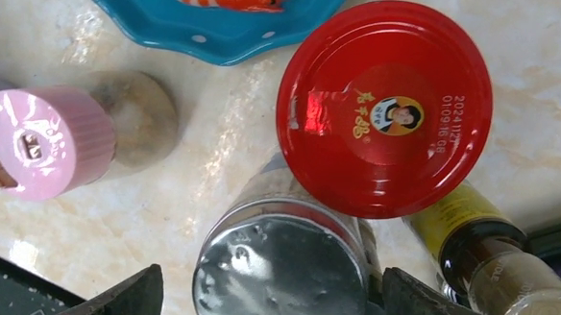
Question: From the camera's view, does putting your hand on the left side of the silver-capped spice jar at <280, 271> and pushing move the silver-capped spice jar at <280, 271> toward the red-lidded jar at <385, 95>?
Answer: Yes

Question: Is pulling the red-lidded jar at <385, 95> to the left in the photo a way to move it away from the silver-capped spice jar at <280, 271>?
Answer: No

Question: If y counts upward from the bottom of the image, does min(y of the red-lidded jar at <385, 95>, y of the silver-capped spice jar at <280, 271>) equal the y of the red-lidded jar at <385, 95>?
Answer: No

